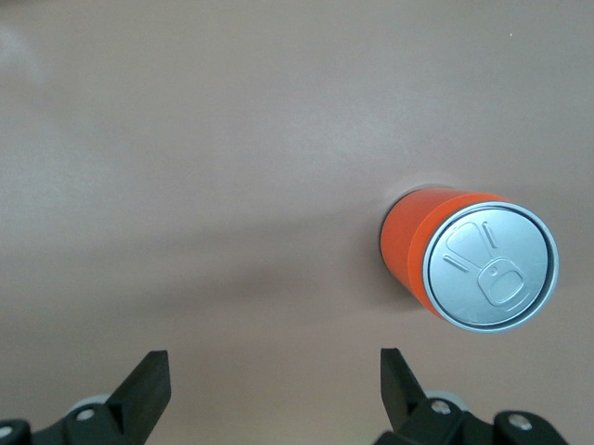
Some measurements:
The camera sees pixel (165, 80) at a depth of 59.9 centimeters.
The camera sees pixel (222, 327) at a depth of 66.3 centimeters.
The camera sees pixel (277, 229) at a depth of 63.4 centimeters.
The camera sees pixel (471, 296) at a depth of 43.9 centimeters.
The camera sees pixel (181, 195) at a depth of 62.7 centimeters.
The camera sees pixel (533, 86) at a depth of 59.2 centimeters.
